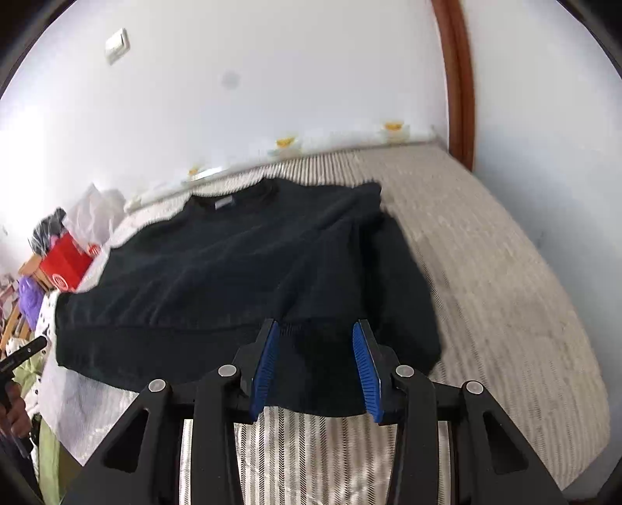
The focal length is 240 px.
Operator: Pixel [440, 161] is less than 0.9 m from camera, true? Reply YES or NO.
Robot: YES
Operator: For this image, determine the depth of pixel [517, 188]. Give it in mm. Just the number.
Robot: 326
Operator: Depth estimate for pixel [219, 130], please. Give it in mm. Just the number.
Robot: 458
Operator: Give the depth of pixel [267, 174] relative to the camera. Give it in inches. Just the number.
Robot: 18.5
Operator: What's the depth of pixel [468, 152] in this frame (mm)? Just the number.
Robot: 436
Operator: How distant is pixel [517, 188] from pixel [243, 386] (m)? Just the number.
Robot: 0.510
